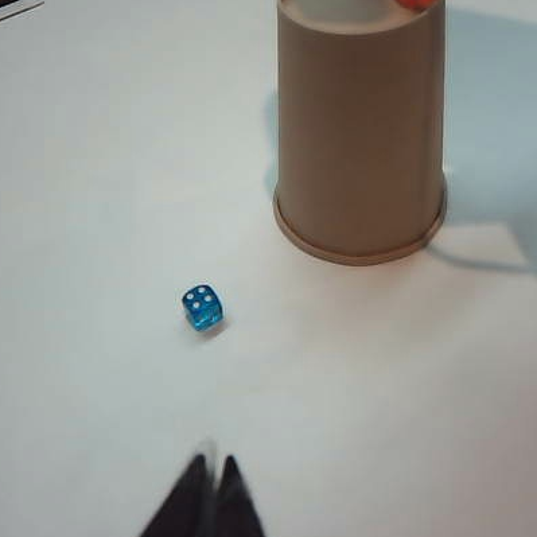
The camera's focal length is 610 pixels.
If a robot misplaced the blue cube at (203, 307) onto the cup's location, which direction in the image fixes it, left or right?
left
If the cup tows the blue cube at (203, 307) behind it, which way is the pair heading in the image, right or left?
right
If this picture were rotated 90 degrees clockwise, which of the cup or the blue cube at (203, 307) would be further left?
the blue cube
